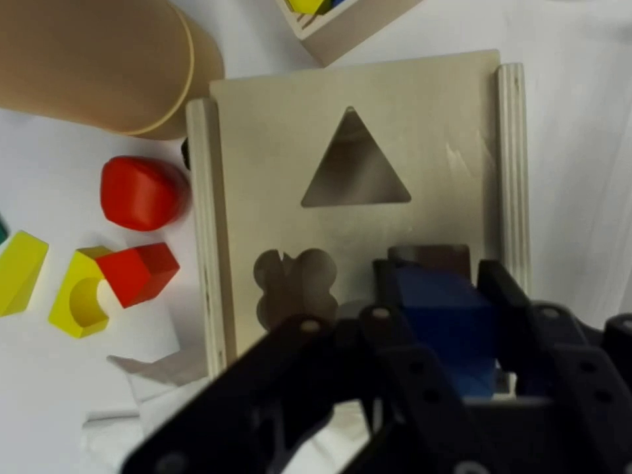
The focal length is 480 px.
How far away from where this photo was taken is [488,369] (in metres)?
0.141

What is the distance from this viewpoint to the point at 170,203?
13.22 inches

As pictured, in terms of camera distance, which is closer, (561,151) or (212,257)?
(212,257)

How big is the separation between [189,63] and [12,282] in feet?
0.745

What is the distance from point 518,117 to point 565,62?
157 millimetres

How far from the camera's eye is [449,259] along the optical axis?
201 millimetres

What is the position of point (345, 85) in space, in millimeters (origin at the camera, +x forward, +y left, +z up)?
(206, -13, 65)

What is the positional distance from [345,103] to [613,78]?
0.202 metres

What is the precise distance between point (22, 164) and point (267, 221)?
27.5 cm

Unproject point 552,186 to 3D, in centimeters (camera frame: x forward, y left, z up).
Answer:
(30.9, -15.6, 3.3)

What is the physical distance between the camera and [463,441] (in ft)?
0.242

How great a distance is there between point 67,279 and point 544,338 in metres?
0.341

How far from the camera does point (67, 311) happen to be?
1.186 feet

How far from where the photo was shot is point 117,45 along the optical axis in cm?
24.2

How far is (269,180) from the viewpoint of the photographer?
217 mm

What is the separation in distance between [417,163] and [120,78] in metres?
0.161

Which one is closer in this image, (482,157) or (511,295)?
(511,295)

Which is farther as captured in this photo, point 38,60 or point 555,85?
point 555,85

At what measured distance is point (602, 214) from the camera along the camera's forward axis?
0.304 meters

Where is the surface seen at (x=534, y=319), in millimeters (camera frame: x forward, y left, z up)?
(121, -56, -21)

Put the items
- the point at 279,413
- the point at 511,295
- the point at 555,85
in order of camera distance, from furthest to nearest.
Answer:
the point at 555,85 > the point at 511,295 > the point at 279,413

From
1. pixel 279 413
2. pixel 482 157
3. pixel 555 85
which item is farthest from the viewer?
pixel 555 85

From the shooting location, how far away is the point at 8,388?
41.6 cm
